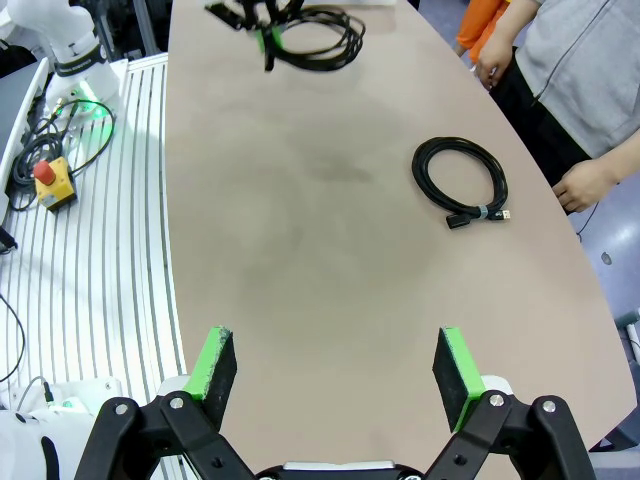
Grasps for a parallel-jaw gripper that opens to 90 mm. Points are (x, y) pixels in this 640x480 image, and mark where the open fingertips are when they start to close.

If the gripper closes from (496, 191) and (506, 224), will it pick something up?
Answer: No

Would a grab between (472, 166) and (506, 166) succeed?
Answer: Yes

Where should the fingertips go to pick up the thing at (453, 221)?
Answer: [[486, 196], [516, 218]]

